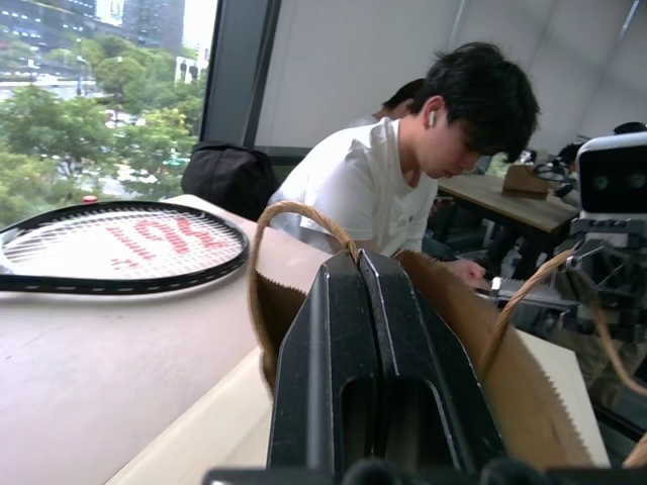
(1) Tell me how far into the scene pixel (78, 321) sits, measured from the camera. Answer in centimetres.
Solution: 39.3 centimetres or so.
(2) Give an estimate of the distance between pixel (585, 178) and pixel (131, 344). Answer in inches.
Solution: It comes to 15.7 inches.
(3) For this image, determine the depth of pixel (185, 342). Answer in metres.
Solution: Around 0.413 metres.
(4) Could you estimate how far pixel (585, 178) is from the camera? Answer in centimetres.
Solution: 21.8 centimetres from the camera.
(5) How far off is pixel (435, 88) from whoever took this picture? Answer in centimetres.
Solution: Estimated at 78.1 centimetres.
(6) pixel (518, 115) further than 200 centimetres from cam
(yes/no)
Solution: No.
